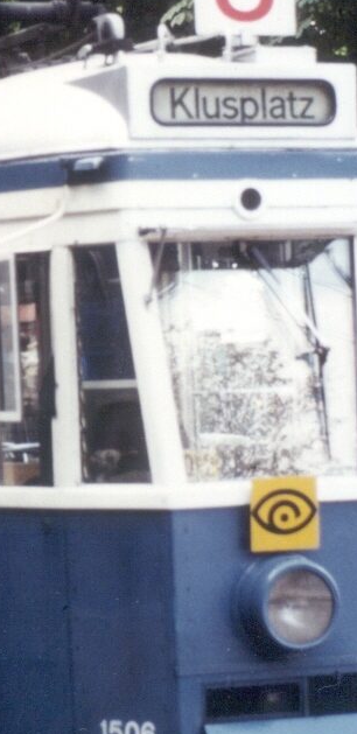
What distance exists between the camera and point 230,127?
706 cm

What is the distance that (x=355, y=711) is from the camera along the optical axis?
6.95 meters

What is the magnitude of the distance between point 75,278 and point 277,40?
468 inches

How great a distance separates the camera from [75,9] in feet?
31.3

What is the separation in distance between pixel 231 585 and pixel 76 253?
1.19 meters

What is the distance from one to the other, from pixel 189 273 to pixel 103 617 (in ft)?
3.72

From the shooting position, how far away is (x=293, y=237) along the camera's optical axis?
23.2ft

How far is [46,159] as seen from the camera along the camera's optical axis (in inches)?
281

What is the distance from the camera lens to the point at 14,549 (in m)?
7.17

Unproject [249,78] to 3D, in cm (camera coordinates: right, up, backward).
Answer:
(23, 95, -711)

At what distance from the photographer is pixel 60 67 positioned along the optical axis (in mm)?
7841

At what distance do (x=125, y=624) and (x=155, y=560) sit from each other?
246 millimetres

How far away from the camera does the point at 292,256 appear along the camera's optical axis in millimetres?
7082

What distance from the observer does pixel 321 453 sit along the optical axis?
23.2 ft

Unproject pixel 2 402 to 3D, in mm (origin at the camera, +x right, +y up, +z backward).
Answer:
(-589, -117, -7239)

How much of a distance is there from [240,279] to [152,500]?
2.58 feet

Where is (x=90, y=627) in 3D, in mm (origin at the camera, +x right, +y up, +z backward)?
(-283, -836, -6927)

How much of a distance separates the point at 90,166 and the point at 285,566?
1.41 metres
